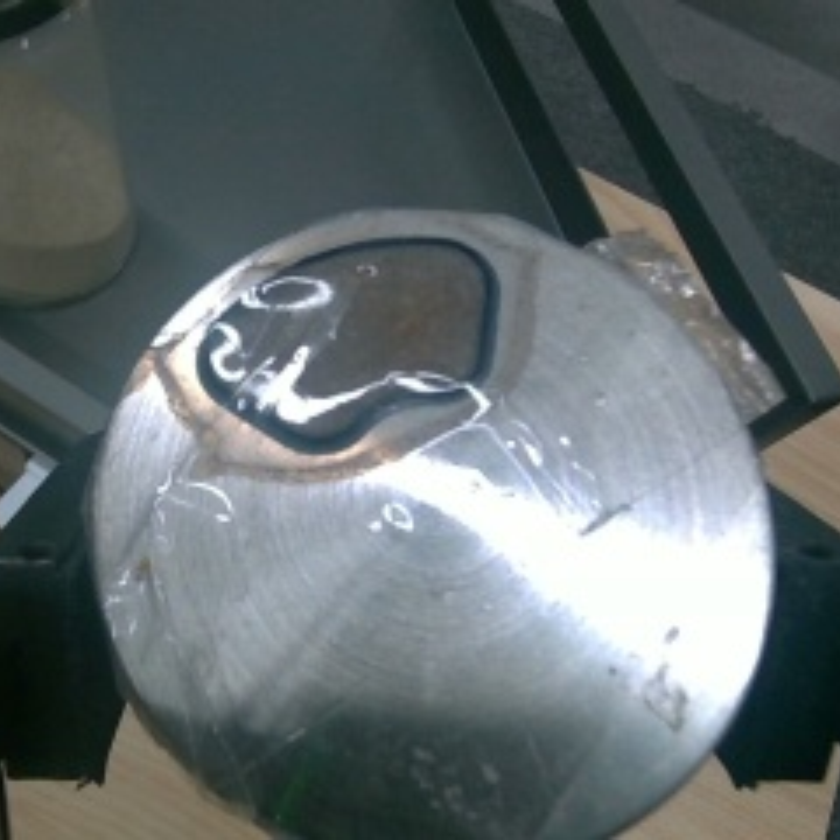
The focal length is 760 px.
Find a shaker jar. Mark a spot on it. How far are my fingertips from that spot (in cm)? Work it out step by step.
Where the fingertips would meet: pixel (381, 464), depth ≈ 11.2 cm
Shaker jar: pixel (432, 540), depth ≈ 6.8 cm
Ahead = object depth - fingertip depth = 6.8 - 11.2 = -4.4 cm
Right of the fingertips ≈ 0.1 cm
Down from the fingertips ≈ 0.4 cm
Total distance = √(ahead² + right² + down²) = √((-4.4)² + 0.1² + 0.4²) = 4.4 cm
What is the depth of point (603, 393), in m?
0.071
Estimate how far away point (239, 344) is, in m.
0.077
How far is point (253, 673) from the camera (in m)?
0.066
